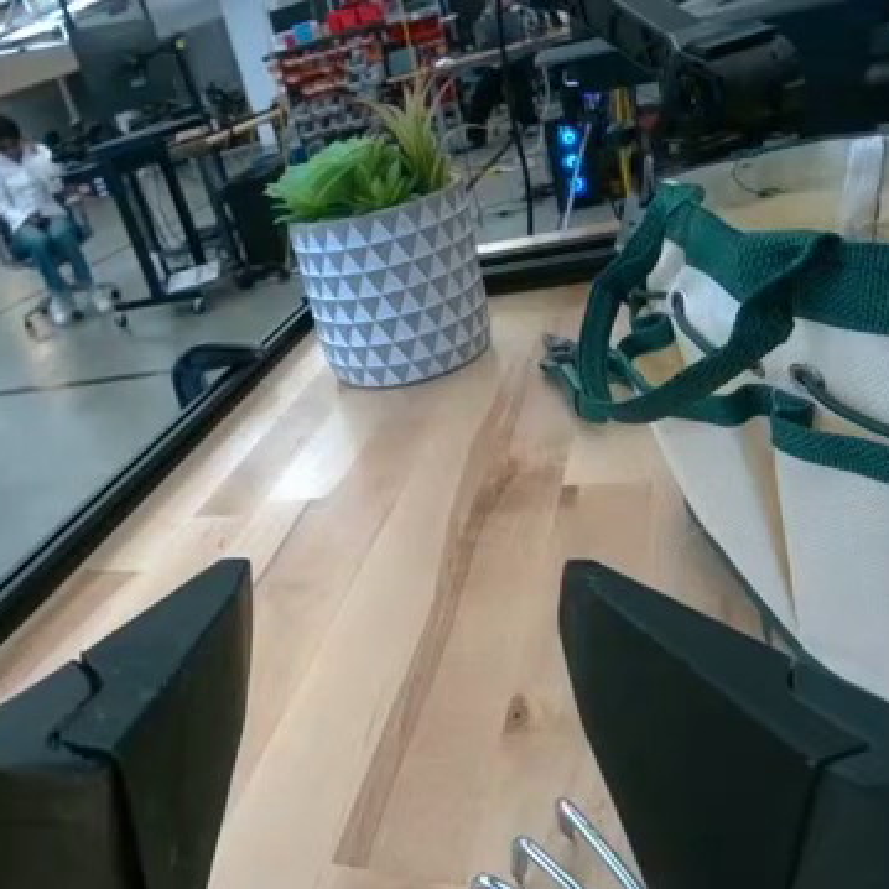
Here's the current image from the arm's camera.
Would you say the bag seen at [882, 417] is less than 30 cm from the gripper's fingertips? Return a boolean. True
